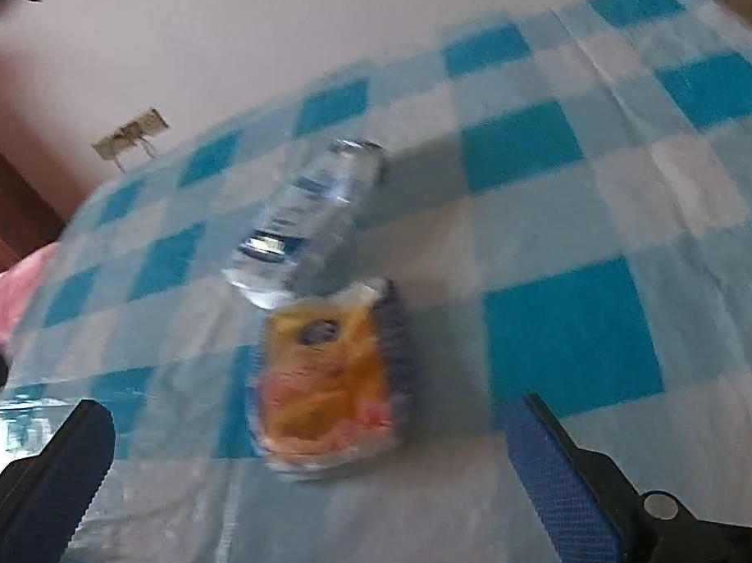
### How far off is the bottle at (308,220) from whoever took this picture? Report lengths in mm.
Around 233 mm

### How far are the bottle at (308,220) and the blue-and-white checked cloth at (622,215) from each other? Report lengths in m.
Around 0.138 m

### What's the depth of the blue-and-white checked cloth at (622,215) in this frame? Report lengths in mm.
Around 170 mm

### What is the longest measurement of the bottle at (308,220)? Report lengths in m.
Around 0.098 m

